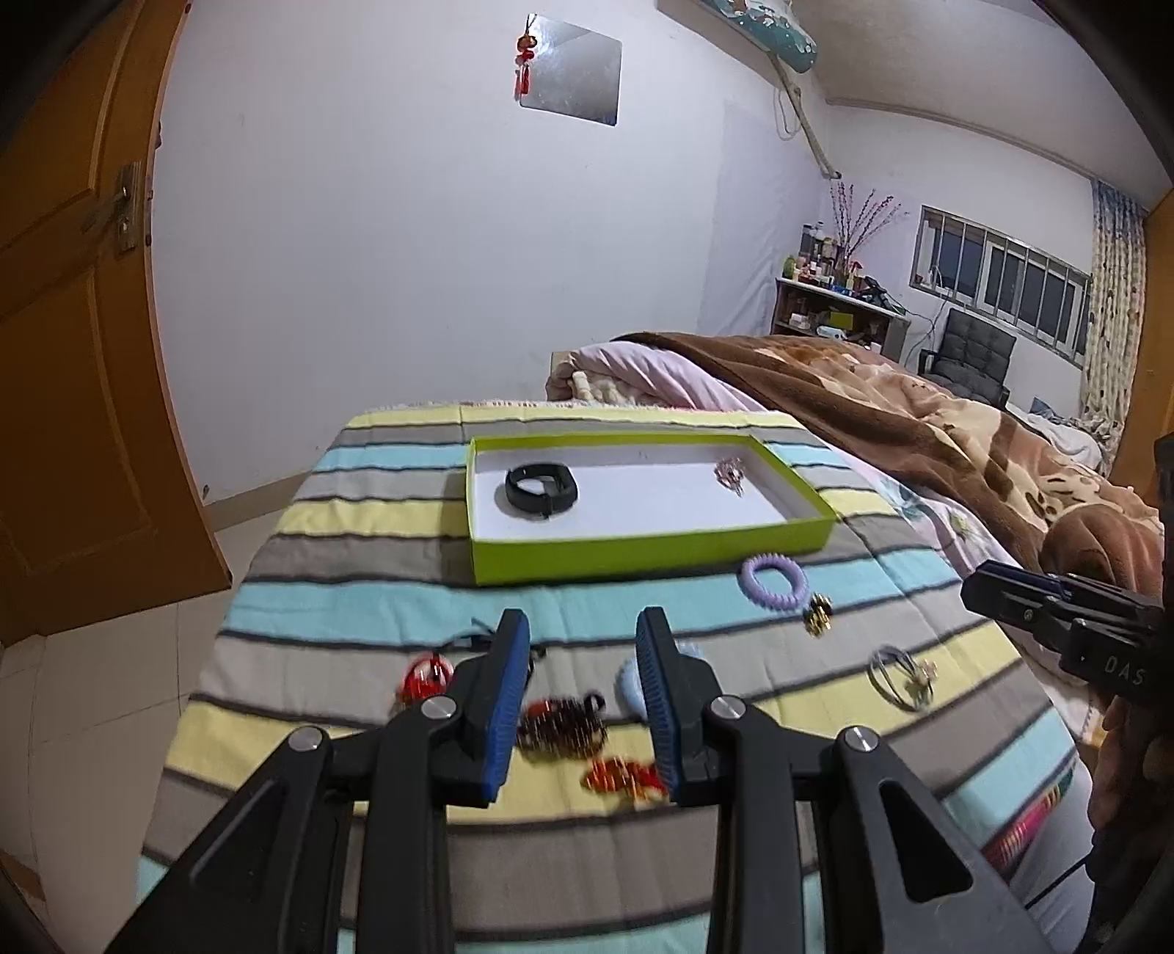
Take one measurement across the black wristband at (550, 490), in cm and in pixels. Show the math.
Physical size ~ 5.4 cm
Endpoints: (505, 490), (577, 490)
Size in pixels = 577 - 505 = 72 px
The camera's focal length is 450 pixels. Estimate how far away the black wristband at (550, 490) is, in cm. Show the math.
Depth = focal length * physical size / size in pixels = 450 * 5.4 / 72 = 33.8 cm
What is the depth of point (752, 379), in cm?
75.3
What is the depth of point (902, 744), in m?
0.179
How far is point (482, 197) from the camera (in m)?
1.081
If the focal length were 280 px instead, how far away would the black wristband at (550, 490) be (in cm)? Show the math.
Depth = focal length * physical size / size in pixels = 280 * 5.4 / 72 = 21.0 cm
